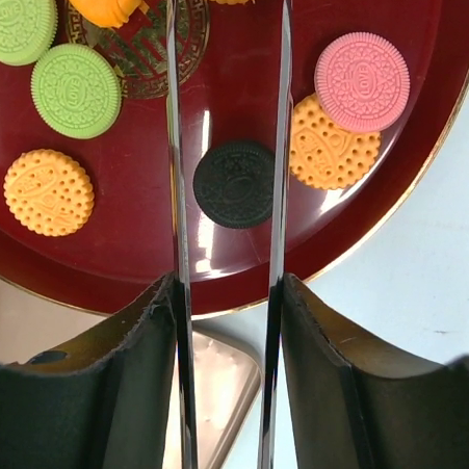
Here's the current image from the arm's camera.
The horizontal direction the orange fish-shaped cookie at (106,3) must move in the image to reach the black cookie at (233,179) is right.
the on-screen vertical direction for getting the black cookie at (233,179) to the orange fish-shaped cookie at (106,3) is up
